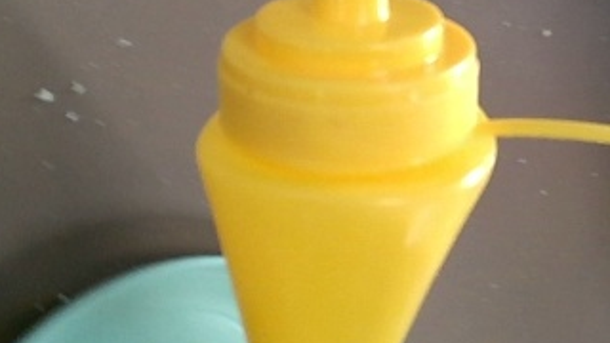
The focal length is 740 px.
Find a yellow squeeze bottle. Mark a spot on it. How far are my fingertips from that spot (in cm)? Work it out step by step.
Where the fingertips would meet: pixel (356, 336), depth ≈ 16.4 cm
Yellow squeeze bottle: pixel (347, 151), depth ≈ 10.2 cm
Ahead = object depth − fingertip depth = 10.2 − 16.4 = -6.2 cm
Right of the fingertips ≈ 0.3 cm
Down from the fingertips ≈ -4.8 cm
Distance = √(ahead² + right² + down²) = √((-6.2)² + 0.3² + (-4.8)²) = 7.8 cm
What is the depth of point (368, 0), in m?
0.11
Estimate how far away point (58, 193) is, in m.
0.32
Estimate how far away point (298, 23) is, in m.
0.10
